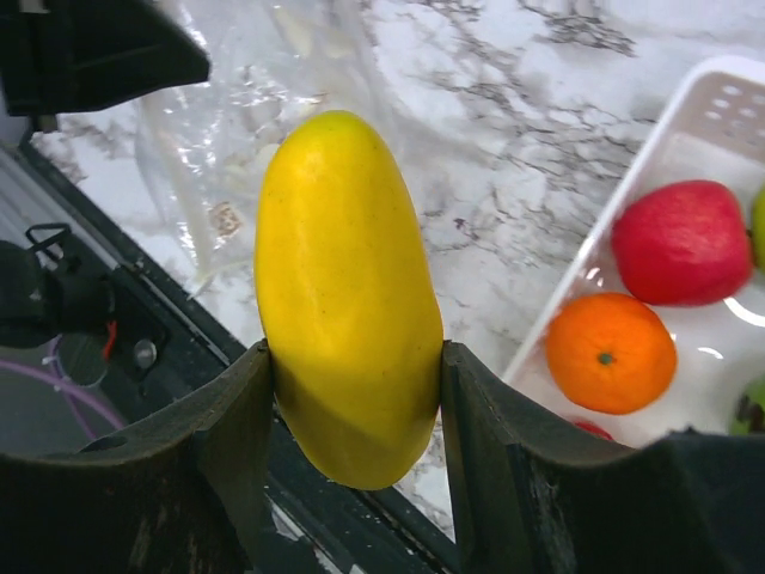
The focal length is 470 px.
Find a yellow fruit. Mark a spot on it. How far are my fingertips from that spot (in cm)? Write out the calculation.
Where the fingertips would meet: pixel (367, 352), depth ~ 14.9 cm
Yellow fruit: pixel (347, 298), depth ~ 11.8 cm
Forward = object depth - fingertip depth = 11.8 - 14.9 = -3.1 cm
Right of the fingertips ~ -0.4 cm
Down from the fingertips ~ -1.7 cm
Straight-line distance = sqrt(forward**2 + right**2 + down**2) = sqrt((-3.1)**2 + (-0.4)**2 + (-1.7)**2) = 3.6 cm
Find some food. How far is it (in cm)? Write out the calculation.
Position in the image: (610, 347)
Edge pixels: (582, 298), (637, 409)
Span in pixels = sqrt((637 - 582)**2 + (409 - 298)**2) = 124 px
Real span ~ 7.2 cm
Depth = focal length * real span / span in pixels = 470 * 7.2 / 124 = 27.3 cm
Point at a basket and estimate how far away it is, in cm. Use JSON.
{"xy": [708, 136], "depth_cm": 30.1}
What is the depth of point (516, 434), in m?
0.07
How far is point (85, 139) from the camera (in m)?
0.54
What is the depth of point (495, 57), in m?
0.37
